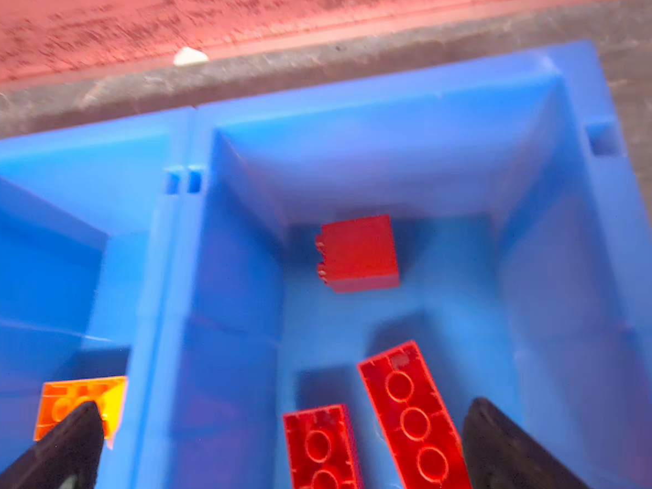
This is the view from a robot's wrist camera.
1. If I add a logo on one half, which half makes it overlap the orange lego located at 105,391, left or right?
left
2. If the camera were centred on the red lego located at 417,426 and should pan to centre the orange lego located at 105,391, which pan direction would be an error, right or left?
right
